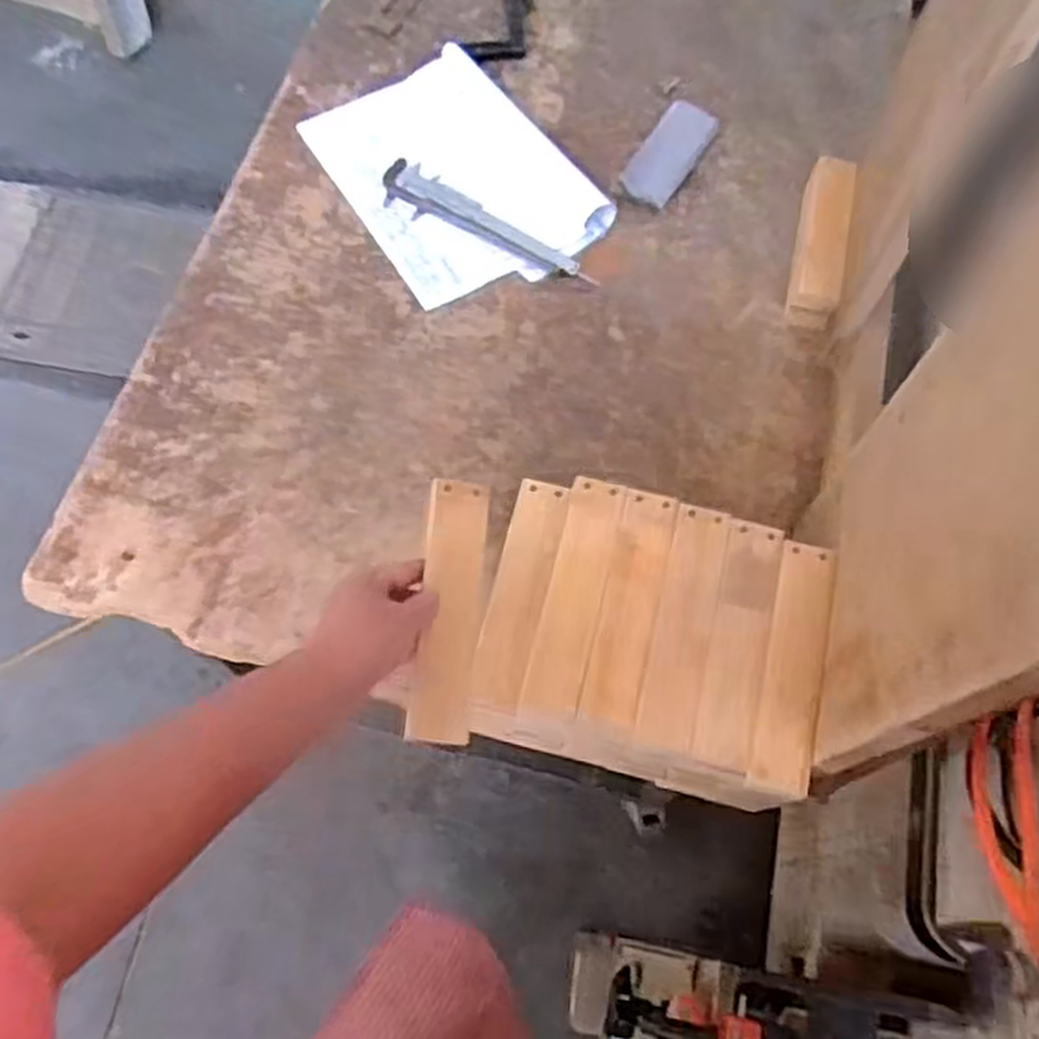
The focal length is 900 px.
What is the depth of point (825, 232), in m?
0.897
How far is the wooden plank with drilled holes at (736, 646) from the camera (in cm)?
65.2
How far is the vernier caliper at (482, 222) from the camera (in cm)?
98.4
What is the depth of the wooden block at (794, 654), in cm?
64.5
